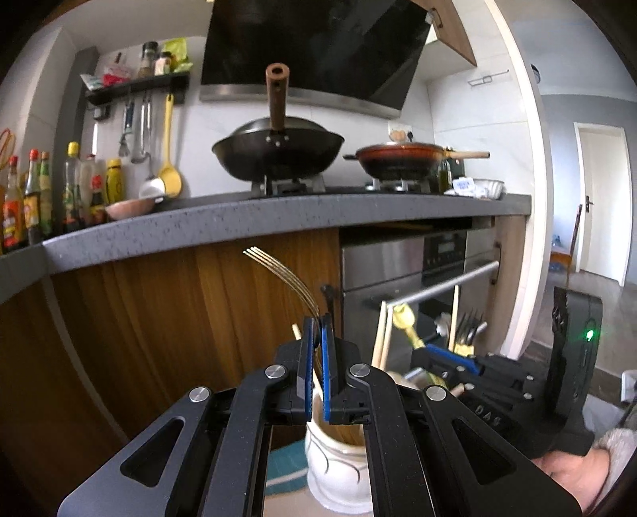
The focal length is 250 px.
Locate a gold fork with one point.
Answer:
(287, 274)

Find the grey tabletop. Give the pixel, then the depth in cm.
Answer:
(278, 216), 30.4 cm

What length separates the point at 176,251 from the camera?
0.908 feet

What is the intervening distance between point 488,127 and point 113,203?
160.8cm

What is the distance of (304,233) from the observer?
35.5cm

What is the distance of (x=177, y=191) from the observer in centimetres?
69.6

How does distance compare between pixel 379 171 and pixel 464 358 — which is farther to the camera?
pixel 379 171

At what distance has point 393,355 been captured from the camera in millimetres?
522

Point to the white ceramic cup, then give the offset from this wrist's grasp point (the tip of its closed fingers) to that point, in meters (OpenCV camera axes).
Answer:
(339, 469), offset (0.014, 0.105, -0.008)

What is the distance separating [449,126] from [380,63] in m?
0.587

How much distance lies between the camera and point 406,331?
217 millimetres

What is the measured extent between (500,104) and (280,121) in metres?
1.144

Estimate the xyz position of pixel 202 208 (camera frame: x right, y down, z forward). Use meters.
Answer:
(-0.136, -0.064, 0.260)

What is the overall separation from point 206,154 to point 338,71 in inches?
23.61

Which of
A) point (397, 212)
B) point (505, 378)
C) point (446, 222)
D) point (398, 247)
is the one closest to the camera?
point (505, 378)

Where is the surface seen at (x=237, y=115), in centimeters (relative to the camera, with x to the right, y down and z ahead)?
(-29.9, -53.9, 74.8)

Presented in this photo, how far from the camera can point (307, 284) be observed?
1.232ft

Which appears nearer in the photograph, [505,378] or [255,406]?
[255,406]

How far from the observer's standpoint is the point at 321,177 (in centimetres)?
62.3

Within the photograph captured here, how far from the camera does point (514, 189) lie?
0.846m
